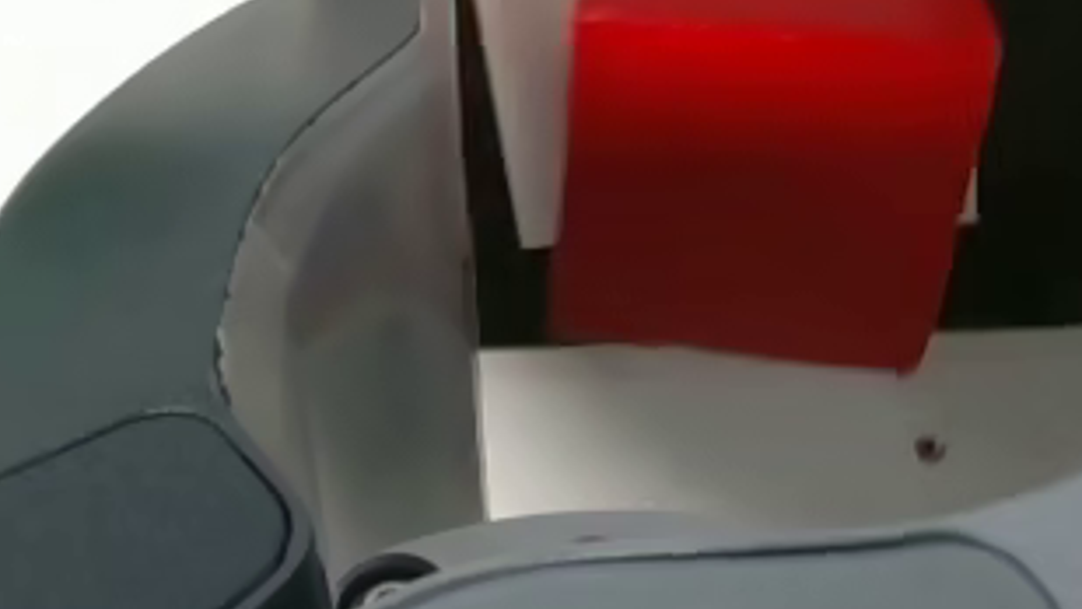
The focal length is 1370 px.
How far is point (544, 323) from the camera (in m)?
0.202
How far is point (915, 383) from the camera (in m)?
0.196
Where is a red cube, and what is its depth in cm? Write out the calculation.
Pixel: (786, 47)
Endpoints: (570, 100), (978, 137)
Size in the image = sqrt((978 - 570)^2 + (137 - 100)^2) = 410 px
Physical size ≈ 3.9 cm
Distance = focal length * physical size / size in the image = 1370 * 3.9 / 410 = 13.0 cm
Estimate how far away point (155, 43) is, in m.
0.190
